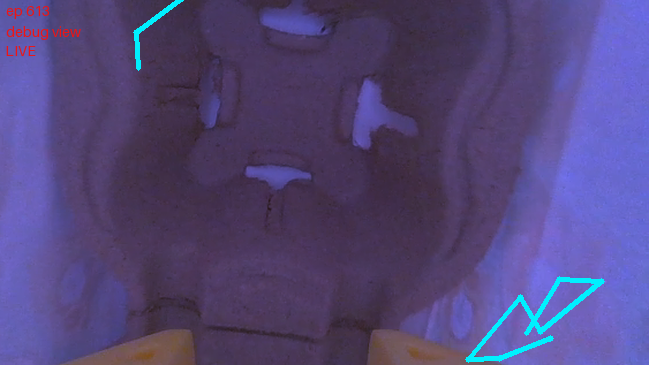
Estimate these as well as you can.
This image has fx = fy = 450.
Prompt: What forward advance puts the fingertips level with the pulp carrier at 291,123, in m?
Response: 0.043 m.

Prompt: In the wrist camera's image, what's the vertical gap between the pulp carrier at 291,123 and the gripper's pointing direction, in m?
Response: Up by 0.035 m.

